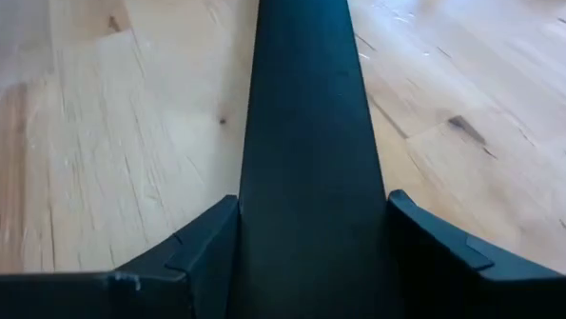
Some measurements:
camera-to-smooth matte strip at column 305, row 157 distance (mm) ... 104
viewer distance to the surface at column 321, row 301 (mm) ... 81
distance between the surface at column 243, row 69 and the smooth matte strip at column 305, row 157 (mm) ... 77
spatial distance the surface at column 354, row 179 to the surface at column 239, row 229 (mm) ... 40
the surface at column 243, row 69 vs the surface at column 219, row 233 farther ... surface at column 243, row 69
